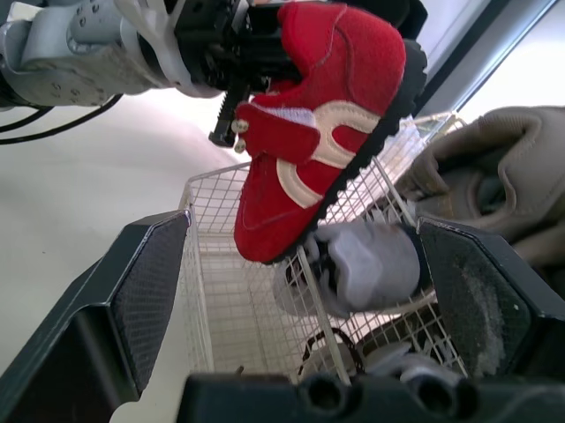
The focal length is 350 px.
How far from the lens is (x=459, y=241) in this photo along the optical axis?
0.261 feet

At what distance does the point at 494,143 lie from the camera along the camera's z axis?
186 millimetres

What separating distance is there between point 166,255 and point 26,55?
0.234 metres

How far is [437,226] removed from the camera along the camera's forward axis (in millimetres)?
91

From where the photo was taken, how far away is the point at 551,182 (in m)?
0.158

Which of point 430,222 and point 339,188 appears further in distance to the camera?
point 339,188

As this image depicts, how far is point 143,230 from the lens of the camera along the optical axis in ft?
0.250

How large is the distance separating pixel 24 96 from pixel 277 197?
0.215 m

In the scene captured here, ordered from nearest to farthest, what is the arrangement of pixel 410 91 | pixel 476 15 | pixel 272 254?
1. pixel 410 91
2. pixel 272 254
3. pixel 476 15

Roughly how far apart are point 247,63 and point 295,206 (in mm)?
78

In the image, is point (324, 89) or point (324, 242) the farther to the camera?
point (324, 242)

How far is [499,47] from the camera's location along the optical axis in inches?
38.47

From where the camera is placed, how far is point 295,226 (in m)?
0.184

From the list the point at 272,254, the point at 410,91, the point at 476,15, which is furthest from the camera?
the point at 476,15

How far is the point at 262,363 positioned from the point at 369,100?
0.263m

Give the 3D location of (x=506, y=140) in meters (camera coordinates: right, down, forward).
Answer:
(0.116, -0.036, 0.176)

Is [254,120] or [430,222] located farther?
[254,120]

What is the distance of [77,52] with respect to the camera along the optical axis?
8.31 inches

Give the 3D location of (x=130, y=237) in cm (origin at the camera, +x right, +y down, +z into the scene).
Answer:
(-3.3, 0.6, 7.4)

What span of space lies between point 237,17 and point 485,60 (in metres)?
1.085

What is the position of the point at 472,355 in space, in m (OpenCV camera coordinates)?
(0.042, 0.032, 0.075)

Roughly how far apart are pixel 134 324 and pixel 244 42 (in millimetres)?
152

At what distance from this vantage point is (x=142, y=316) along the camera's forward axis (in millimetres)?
70
